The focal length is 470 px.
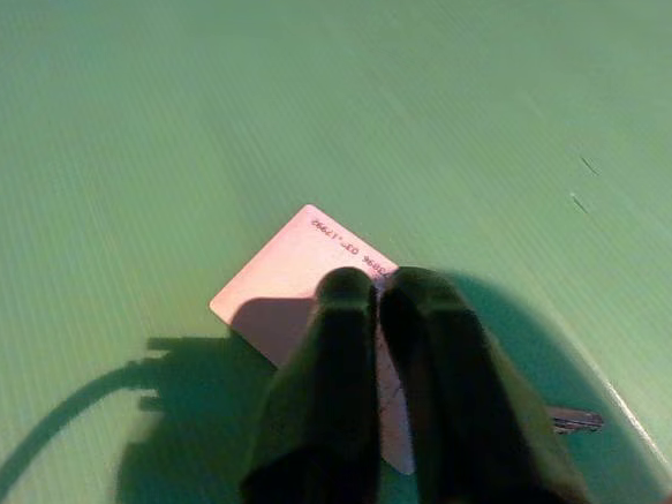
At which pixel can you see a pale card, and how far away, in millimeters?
[287, 286], 137 millimeters

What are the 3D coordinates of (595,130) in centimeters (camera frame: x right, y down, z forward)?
(9.7, -4.5, 17.0)

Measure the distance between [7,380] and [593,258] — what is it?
0.565ft

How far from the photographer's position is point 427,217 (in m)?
0.151

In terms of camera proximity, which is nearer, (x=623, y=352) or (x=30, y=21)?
(x=623, y=352)

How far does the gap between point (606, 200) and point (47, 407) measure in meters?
0.180

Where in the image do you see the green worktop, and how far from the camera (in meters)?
[322, 89], 0.179 meters

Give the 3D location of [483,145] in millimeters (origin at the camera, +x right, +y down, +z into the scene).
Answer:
(53, -38, 166)

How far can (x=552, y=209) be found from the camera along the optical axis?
6.03 inches

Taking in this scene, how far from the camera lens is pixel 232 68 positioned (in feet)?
0.608

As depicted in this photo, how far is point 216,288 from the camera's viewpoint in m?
0.138

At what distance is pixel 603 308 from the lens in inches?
5.42

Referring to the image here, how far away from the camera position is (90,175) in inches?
6.32

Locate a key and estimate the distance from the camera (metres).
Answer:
(574, 419), 0.126 metres

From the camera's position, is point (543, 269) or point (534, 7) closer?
point (543, 269)

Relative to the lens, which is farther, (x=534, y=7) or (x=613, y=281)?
(x=534, y=7)

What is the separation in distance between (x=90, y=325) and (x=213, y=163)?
0.065 meters

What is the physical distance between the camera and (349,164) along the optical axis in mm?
161

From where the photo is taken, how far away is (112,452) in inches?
4.63
